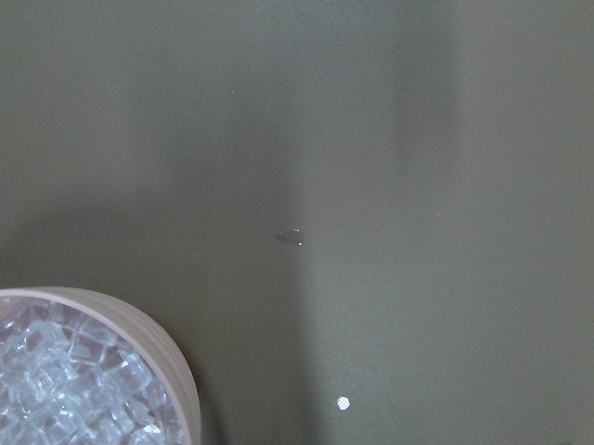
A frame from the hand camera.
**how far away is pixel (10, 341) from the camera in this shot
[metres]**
I'd say 0.290 metres.

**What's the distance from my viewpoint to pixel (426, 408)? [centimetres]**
About 32.6 centimetres from the camera.

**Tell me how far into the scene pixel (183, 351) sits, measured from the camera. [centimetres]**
Pixel (183, 351) sits about 34.1 centimetres away.

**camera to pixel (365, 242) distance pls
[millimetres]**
320 millimetres.

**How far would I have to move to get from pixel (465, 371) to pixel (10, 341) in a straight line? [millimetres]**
Somewhere around 323 millimetres.

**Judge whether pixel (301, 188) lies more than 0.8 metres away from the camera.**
No

